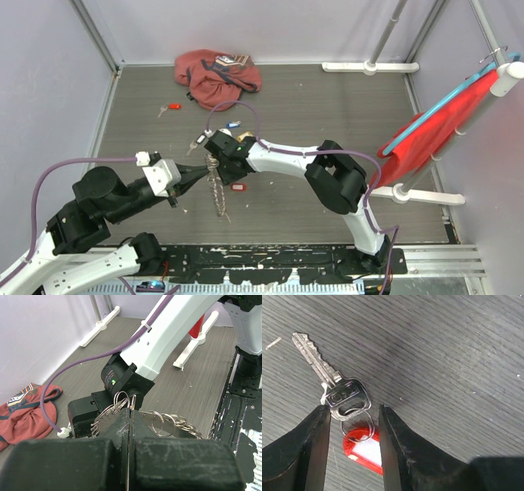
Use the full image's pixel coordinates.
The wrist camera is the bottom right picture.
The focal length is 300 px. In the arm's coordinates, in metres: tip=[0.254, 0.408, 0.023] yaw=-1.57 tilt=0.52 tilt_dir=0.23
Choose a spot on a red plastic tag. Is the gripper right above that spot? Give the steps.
Red plastic tag: pixel (356, 435)
Where the gripper would land: (355, 407)
Error right in the image ≈ 0.000 m
Error up in the image ≈ -0.017 m
Image right, in the arm's axes = (cos(yaw), sin(yaw)) = (cos(-1.57), sin(-1.57)) = (0.001, -1.000)
Image up, in the arm's axes = (-sin(yaw), cos(yaw)) = (1.000, 0.001)
Move = error right × image right + error up × image up = 0.000 × (0.001, -1.000) + (-0.017) × (1.000, 0.001) = (-0.017, 0.000) m
Goal = tip + move = (0.254, 0.408) + (-0.017, 0.000) = (0.237, 0.408) m
Length of the move = √((-0.017)² + 0.000²) = 0.017 m
Lined up (within 0.02 m)? 0.017 < 0.02, so yes
